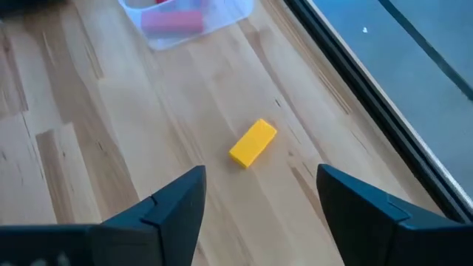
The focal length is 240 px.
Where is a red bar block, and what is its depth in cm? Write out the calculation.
Pixel: (179, 21)
Opposite edges: (141, 22), (202, 21)
Apparent span = sqrt((202 - 141)^2 + (22 - 21)^2) = 61 px
Physical span: about 9.1 cm
Distance = focal length * physical span / apparent span = 240 * 9.1 / 61 = 35.8 cm
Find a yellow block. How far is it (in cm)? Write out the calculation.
Pixel: (260, 134)
Opposite edges: (236, 161), (269, 124)
Apparent span = sqrt((269 - 236)^2 + (161 - 124)^2) = 50 px
Physical span: about 6.4 cm
Distance = focal length * physical span / apparent span = 240 * 6.4 / 50 = 30.7 cm
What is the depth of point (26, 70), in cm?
32.8
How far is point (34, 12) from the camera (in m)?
0.362
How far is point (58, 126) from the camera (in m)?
0.303
